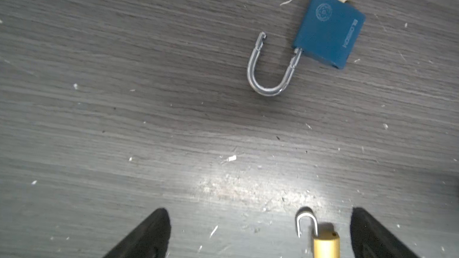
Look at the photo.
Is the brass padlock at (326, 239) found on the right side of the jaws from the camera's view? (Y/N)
Y
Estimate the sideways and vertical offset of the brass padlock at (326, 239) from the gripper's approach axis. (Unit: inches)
right 2.2 / down 2.7
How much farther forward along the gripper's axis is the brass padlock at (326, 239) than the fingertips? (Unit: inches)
1.4
